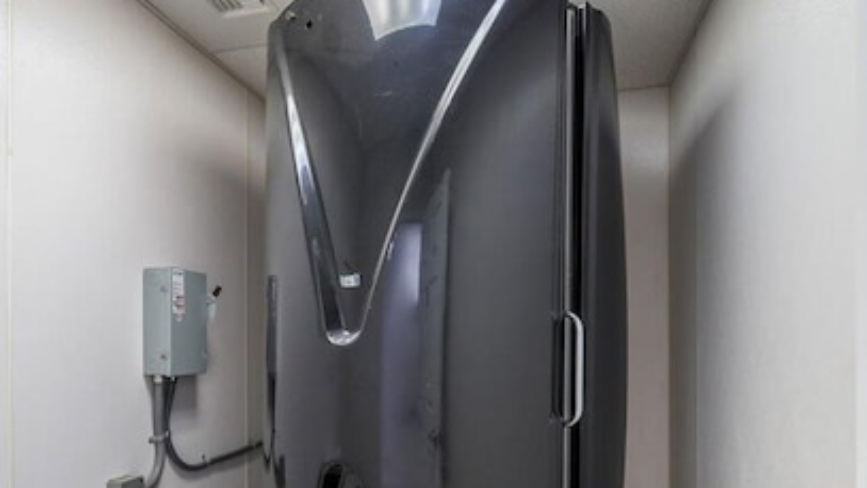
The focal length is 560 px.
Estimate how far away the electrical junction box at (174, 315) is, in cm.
187.9
